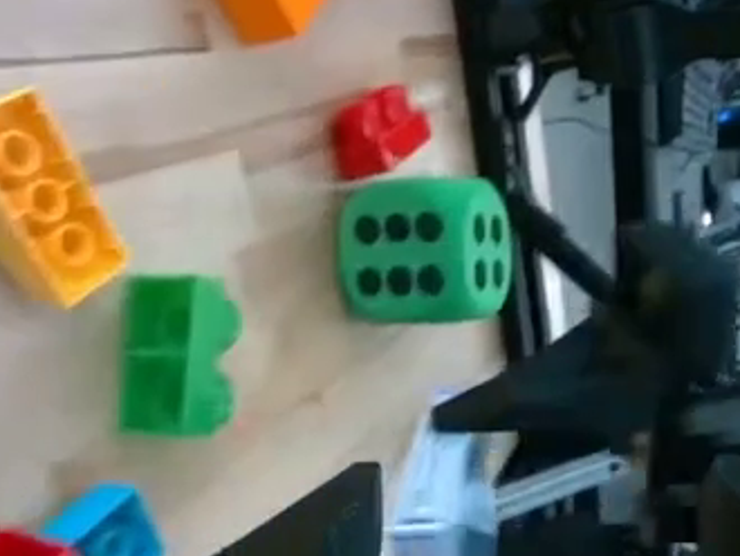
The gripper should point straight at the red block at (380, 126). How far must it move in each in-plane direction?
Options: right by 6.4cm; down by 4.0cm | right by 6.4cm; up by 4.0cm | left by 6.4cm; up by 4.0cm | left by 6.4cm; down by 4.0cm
left by 6.4cm; up by 4.0cm
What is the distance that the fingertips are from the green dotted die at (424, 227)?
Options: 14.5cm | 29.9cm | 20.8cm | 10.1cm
29.9cm
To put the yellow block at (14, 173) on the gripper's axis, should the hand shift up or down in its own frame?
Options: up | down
up
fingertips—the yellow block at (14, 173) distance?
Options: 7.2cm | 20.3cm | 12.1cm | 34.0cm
20.3cm
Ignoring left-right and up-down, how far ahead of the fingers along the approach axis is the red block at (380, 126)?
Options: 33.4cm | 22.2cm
33.4cm
